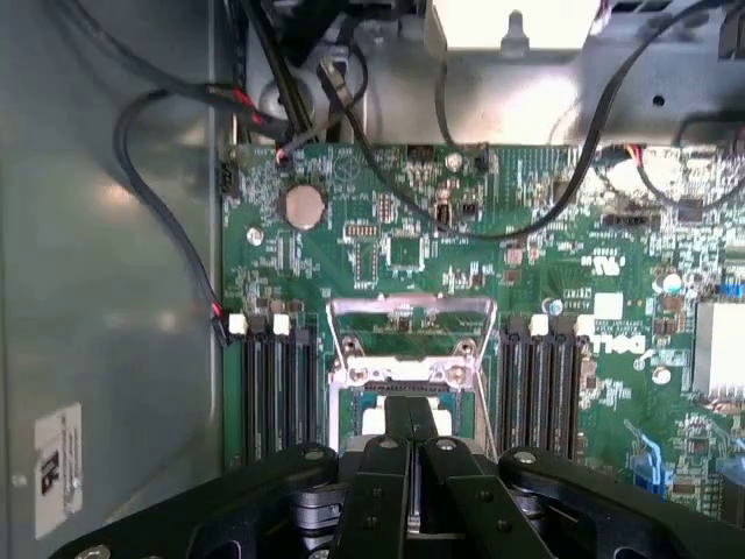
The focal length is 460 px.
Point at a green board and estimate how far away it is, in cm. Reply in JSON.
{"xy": [588, 267], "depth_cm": 21.4}
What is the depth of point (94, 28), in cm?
11.1
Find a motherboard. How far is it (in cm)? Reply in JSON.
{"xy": [580, 340], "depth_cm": 20.2}
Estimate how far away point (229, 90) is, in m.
0.17
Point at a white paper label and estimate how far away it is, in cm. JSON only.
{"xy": [58, 431], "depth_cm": 11.9}
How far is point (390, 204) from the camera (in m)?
0.22
